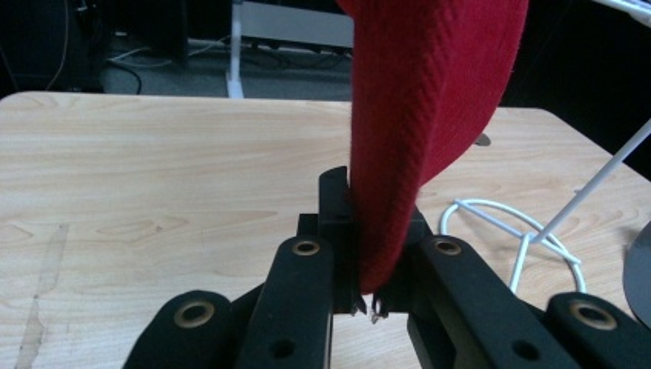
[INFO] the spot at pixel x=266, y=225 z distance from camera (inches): 10.9
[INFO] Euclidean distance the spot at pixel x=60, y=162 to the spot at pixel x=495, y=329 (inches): 13.4
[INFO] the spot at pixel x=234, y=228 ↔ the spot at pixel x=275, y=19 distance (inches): 58.1
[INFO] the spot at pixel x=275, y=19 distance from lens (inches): 59.3
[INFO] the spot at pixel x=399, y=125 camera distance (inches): 2.5
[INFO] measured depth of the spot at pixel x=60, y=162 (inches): 11.0
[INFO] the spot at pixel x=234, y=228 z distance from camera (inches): 10.5
